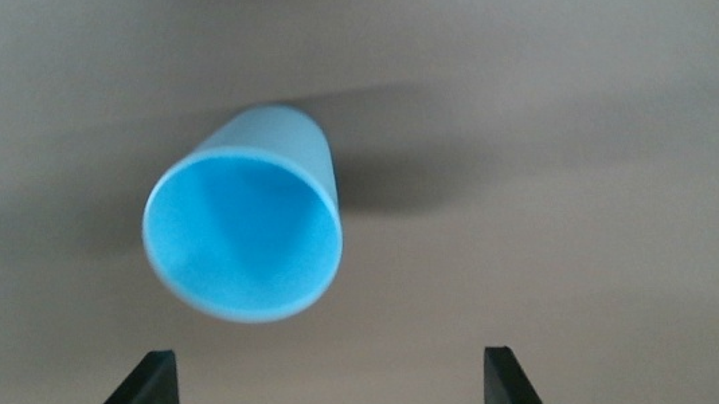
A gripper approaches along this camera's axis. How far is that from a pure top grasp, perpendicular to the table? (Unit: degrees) about 29°
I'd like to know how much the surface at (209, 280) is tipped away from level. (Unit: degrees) about 81°
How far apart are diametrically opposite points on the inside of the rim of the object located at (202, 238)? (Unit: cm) about 7.0 centimetres
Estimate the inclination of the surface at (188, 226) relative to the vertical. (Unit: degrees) about 6°
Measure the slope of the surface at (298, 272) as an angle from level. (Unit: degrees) about 88°
